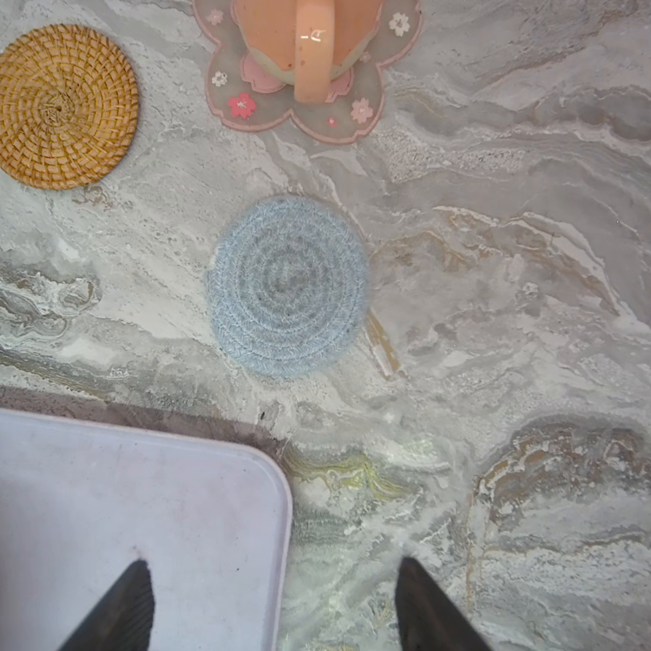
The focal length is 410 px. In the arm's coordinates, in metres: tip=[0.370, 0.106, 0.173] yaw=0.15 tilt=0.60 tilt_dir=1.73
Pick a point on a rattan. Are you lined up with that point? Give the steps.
Rattan: pixel (61, 91)
Spot straight below the gripper: (270, 479)
Offset right in the picture ≈ -0.142 m
Offset up in the picture ≈ 0.235 m
Picture right, in the arm's axes = (cos(yaw), sin(yaw)) = (cos(0.15), sin(0.15)) = (0.989, 0.149)
Picture up, in the arm's axes = (-sin(yaw), cos(yaw)) = (-0.149, 0.989)
Move = offset right × picture right + offset up × picture up = -0.142 × (0.989, 0.149) + 0.235 × (-0.149, 0.989) = (-0.175, 0.211) m
Goal = tip + move = (0.370, 0.106) + (-0.175, 0.211) = (0.195, 0.317) m
Distance to move = √((-0.175)² + 0.211²) = 0.274 m
Lined up (within 0.02 m)? 0.274 ≥ 0.02, so no
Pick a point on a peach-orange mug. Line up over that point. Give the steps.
Peach-orange mug: pixel (305, 38)
Spot straight below the gripper: (270, 479)
Offset right in the picture ≈ 0.014 m
Offset up in the picture ≈ 0.195 m
Picture right, in the arm's axes = (cos(yaw), sin(yaw)) = (cos(0.15), sin(0.15)) = (0.989, 0.149)
Picture up, in the arm's axes = (-sin(yaw), cos(yaw)) = (-0.149, 0.989)
Move = offset right × picture right + offset up × picture up = 0.014 × (0.989, 0.149) + 0.195 × (-0.149, 0.989) = (-0.015, 0.195) m
Goal = tip + move = (0.370, 0.106) + (-0.015, 0.195) = (0.355, 0.301) m
Distance to move = √((-0.015)² + 0.195²) = 0.196 m
Lined up to begin with (within 0.02 m)? 0.196 ≥ 0.02, so no
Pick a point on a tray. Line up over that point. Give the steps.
Tray: pixel (21, 504)
Spot straight below the gripper: (270, 479)
Offset right in the picture ≈ -0.155 m
Offset up in the picture ≈ -0.017 m
Picture right, in the arm's axes = (cos(yaw), sin(yaw)) = (cos(0.15), sin(0.15)) = (0.989, 0.149)
Picture up, in the arm's axes = (-sin(yaw), cos(yaw)) = (-0.149, 0.989)
Move = offset right × picture right + offset up × picture up = -0.155 × (0.989, 0.149) + (-0.017) × (-0.149, 0.989) = (-0.151, -0.040) m
Goal = tip + move = (0.370, 0.106) + (-0.151, -0.040) = (0.219, 0.066) m
Distance to move = √((-0.151)² + (-0.040)²) = 0.156 m
Lined up to begin with (within 0.02 m)? 0.156 ≥ 0.02, so no
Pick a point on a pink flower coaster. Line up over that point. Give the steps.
Pink flower coaster: pixel (253, 103)
Spot straight below the gripper: (270, 479)
Offset right in the picture ≈ -0.013 m
Offset up in the picture ≈ 0.229 m
Picture right, in the arm's axes = (cos(yaw), sin(yaw)) = (cos(0.15), sin(0.15)) = (0.989, 0.149)
Picture up, in the arm's axes = (-sin(yaw), cos(yaw)) = (-0.149, 0.989)
Move = offset right × picture right + offset up × picture up = -0.013 × (0.989, 0.149) + 0.229 × (-0.149, 0.989) = (-0.047, 0.225) m
Goal = tip + move = (0.370, 0.106) + (-0.047, 0.225) = (0.323, 0.331) m
Distance to move = √((-0.047)² + 0.225²) = 0.230 m
Lined up to begin with (within 0.02 m)? 0.230 ≥ 0.02, so no
